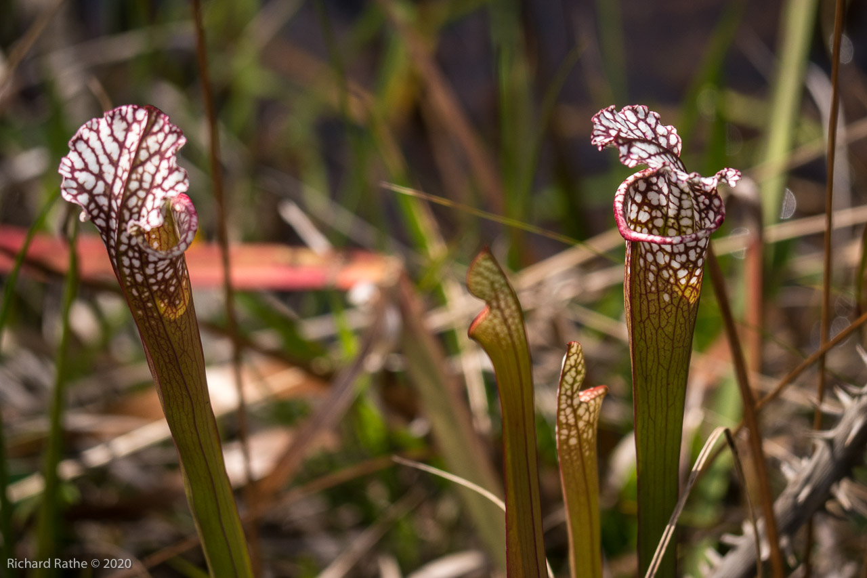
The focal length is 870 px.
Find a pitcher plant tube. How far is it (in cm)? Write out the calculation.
Position in the image: (660, 296)
Opposite edges: (653, 112), (660, 574)
Size in the image = √((660 − 653)² + (574 − 112)²) = 462 px
Real size ≈ 22.4 cm
Distance from the camera = focal length × real size ÷ size in the image = 870 × 22.4 ÷ 462 = 42.2 cm
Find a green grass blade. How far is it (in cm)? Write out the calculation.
Position in the image: (55, 423)
Opposite edges: (43, 574), (76, 220)
Size in the image = √((76 − 43)² + (574 − 220)²) = 356 px
Real size ≈ 24.4 cm
Distance from the camera = focal length × real size ÷ size in the image = 870 × 24.4 ÷ 356 = 59.6 cm
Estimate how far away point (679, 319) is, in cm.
42.1
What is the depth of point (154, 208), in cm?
40.6
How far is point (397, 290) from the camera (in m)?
0.748
